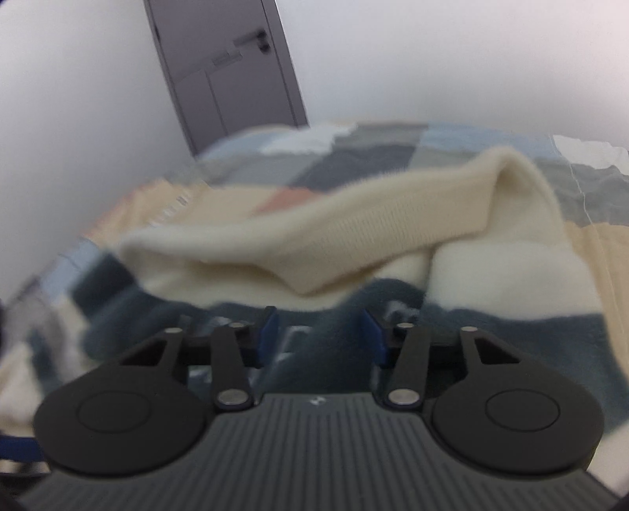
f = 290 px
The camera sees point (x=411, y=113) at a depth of 1034 millimeters.
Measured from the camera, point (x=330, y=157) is 556 millimeters away.
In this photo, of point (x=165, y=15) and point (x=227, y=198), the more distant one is point (x=165, y=15).
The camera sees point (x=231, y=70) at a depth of 1318 millimeters.
